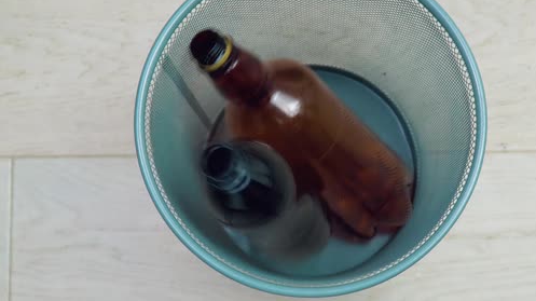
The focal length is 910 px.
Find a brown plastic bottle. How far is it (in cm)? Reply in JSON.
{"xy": [308, 134], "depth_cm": 80.1}
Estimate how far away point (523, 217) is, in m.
0.926
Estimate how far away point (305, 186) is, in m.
0.830
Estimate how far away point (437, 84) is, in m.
0.823
